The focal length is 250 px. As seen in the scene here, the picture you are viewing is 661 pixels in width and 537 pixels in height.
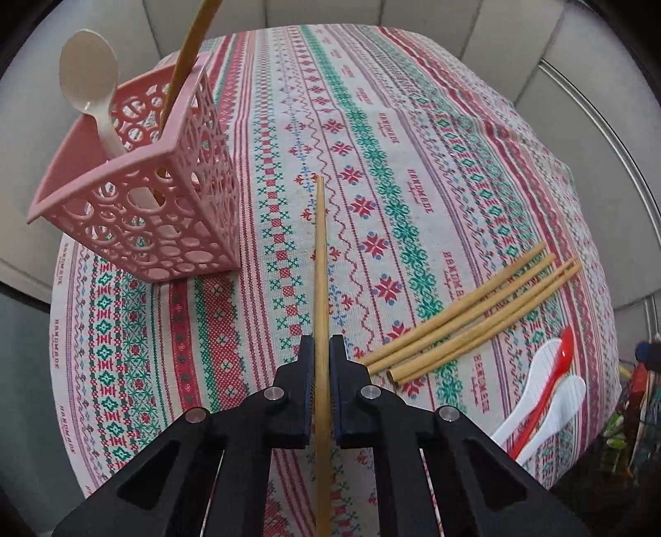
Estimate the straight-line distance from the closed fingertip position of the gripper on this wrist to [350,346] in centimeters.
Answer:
1.6

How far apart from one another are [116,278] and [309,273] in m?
0.141

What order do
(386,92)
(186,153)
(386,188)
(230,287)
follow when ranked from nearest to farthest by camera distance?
(186,153) → (230,287) → (386,188) → (386,92)

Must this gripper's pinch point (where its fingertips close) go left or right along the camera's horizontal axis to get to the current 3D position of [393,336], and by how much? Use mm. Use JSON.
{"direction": "right", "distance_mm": 40}

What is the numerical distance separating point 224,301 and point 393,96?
0.265 metres

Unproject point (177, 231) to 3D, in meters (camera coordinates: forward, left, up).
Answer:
(0.095, 0.063, 0.020)

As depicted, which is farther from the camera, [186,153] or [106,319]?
[106,319]

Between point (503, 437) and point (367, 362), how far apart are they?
12.2 cm

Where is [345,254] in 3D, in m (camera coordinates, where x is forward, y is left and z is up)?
(0.152, -0.013, 0.015)

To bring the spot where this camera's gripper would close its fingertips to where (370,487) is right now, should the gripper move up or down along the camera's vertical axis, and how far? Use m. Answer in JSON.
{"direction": "down", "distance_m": 0.085}

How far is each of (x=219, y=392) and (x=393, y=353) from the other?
100mm

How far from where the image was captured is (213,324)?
135 millimetres

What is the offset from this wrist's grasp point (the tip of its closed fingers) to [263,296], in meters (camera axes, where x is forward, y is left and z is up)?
(0.011, 0.034, 0.025)

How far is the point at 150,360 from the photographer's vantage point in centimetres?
12.4

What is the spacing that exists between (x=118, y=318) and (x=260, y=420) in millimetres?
138

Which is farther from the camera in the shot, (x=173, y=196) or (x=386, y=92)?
(x=386, y=92)

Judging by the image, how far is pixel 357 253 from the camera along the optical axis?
6.02 inches

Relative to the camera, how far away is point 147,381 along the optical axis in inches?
4.71

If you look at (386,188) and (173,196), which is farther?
(386,188)

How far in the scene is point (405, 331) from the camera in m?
0.140

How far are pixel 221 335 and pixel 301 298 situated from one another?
0.051m

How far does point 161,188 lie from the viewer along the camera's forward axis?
6.5 centimetres

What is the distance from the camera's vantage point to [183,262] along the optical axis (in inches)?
4.82

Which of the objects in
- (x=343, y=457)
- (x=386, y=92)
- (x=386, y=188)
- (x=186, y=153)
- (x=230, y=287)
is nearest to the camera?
(x=186, y=153)

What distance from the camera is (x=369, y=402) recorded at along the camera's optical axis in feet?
0.241

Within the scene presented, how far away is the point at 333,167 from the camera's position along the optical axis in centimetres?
17.3

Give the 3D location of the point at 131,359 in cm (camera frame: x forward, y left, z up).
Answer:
(12.2, 12.3, -5.2)
